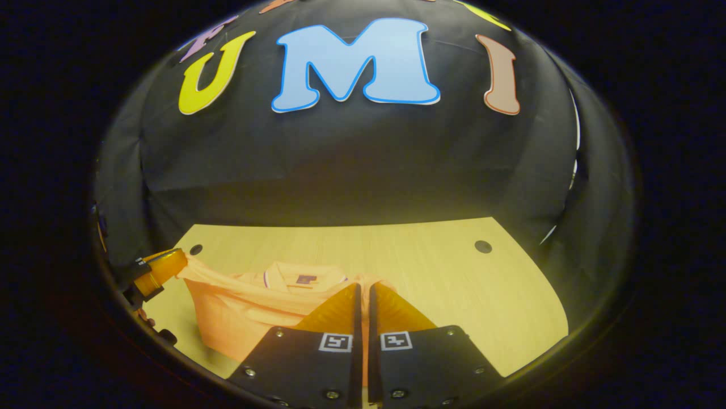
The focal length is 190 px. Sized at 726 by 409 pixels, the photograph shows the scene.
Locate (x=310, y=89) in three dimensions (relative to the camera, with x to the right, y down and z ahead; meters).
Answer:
(-0.109, -0.280, 0.279)

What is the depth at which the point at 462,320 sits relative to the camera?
24.0 cm

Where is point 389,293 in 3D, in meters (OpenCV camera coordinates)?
(0.019, 0.070, 0.120)

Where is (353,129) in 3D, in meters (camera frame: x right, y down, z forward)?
(-0.021, -0.190, 0.341)

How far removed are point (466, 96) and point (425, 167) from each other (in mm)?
233

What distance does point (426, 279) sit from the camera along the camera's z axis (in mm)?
345

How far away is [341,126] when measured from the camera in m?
0.34

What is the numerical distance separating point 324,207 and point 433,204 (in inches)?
11.84

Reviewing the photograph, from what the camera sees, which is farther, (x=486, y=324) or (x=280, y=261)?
(x=280, y=261)

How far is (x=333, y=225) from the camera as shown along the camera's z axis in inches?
20.39

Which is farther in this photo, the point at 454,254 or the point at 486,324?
the point at 454,254

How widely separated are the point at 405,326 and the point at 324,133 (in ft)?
1.26

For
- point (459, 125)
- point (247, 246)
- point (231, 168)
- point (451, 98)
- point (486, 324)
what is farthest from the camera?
point (247, 246)

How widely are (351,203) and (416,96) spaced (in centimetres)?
33.0

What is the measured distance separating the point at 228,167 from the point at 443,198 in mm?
599

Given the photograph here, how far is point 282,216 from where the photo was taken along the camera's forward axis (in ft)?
1.59

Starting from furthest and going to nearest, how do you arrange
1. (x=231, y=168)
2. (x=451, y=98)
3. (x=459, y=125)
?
(x=231, y=168), (x=459, y=125), (x=451, y=98)

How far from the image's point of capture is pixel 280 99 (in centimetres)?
28.6

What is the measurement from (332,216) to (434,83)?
460mm

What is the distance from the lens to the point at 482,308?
0.25 meters

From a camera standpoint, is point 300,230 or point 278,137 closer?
point 278,137

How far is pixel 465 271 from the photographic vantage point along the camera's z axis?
35.0cm

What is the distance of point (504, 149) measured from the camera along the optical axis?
0.36m
